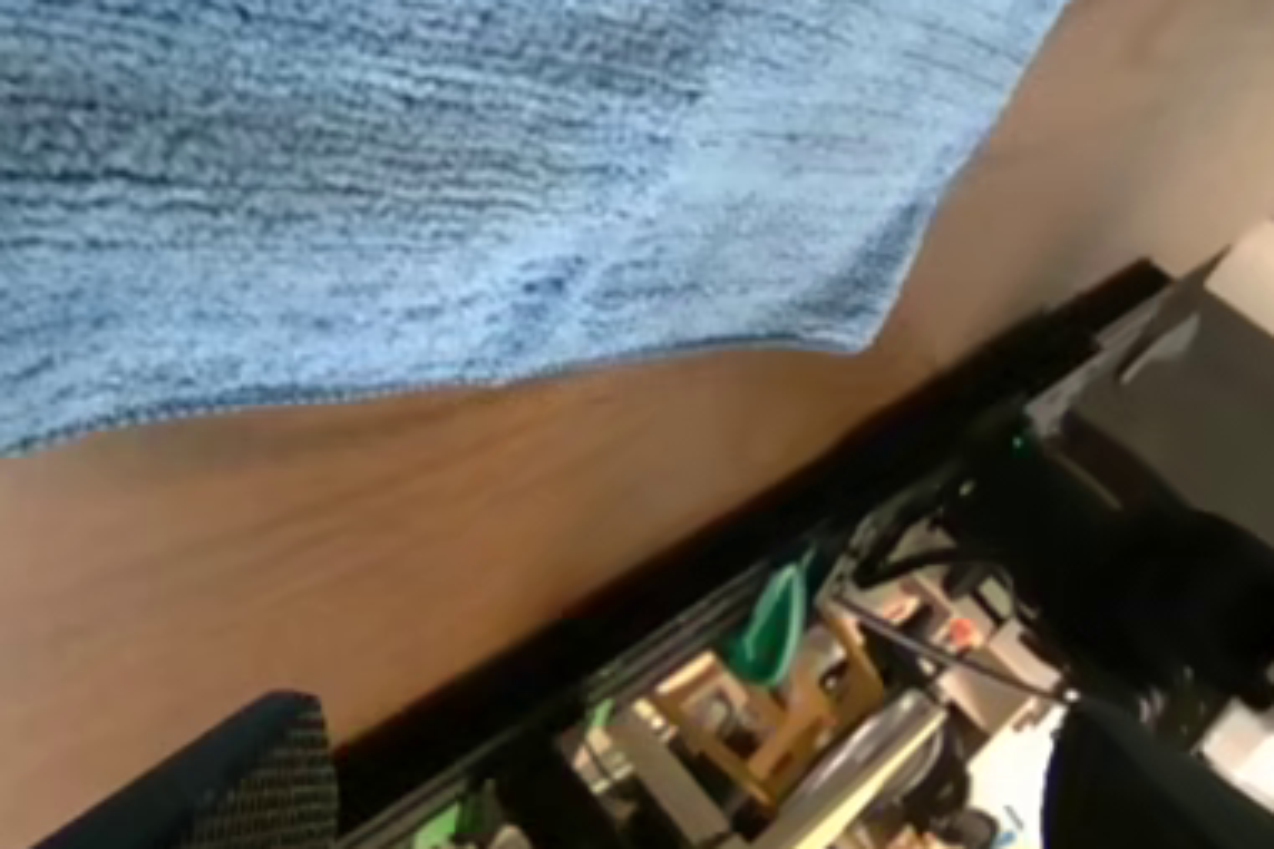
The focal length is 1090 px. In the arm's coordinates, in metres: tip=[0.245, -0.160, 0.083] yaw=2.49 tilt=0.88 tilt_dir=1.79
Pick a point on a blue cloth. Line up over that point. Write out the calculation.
Blue cloth: at (182, 85)
Where the gripper would land: (160, 180)
Error right in the picture ≈ 0.008 m
Error up in the picture ≈ 0.010 m
Picture right, in the arm's axes = (cos(yaw), sin(yaw)) = (cos(2.49), sin(2.49)) = (-0.795, 0.606)
Picture up, in the arm's axes = (-sin(yaw), cos(yaw)) = (-0.606, -0.795)
Move = error right * picture right + error up * picture up = 0.008 * (-0.795, 0.606) + 0.010 * (-0.606, -0.795) = (-0.012, -0.003) m
Goal = tip + move = (0.245, -0.160) + (-0.012, -0.003) = (0.233, -0.163) m
Distance to move = sqrt((-0.012)^2 + (-0.003)^2) = 0.012 m
Lined up before moving (within 0.02 m)? 0.012 < 0.02, so yes
